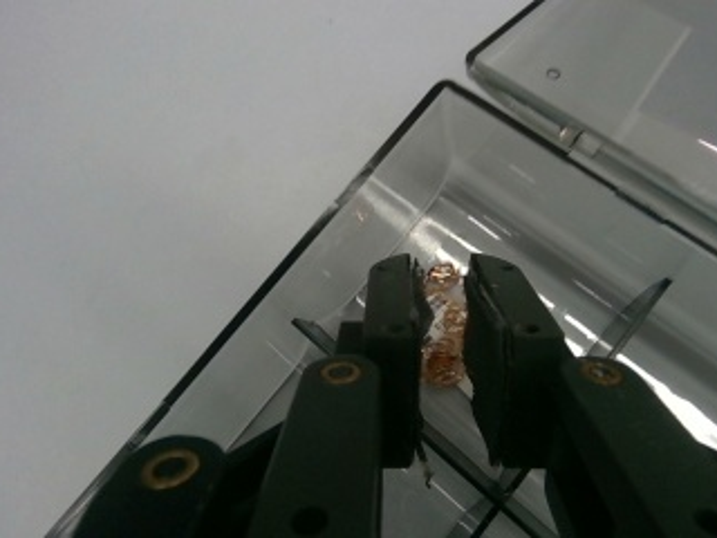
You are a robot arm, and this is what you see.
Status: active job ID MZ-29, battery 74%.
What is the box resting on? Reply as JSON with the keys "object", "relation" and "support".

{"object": "box", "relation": "on", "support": "white surface"}

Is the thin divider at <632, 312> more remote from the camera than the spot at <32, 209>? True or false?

false

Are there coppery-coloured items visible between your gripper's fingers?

Yes, some coppery-coloured items can be seen between the fingers.

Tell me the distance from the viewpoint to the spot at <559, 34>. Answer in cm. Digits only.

14.6

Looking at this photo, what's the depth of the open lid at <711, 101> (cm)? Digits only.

13.2

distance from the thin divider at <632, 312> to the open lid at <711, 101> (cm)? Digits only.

7.0

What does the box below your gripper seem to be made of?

It seems to be made of clear plastic.

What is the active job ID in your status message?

MZ-29

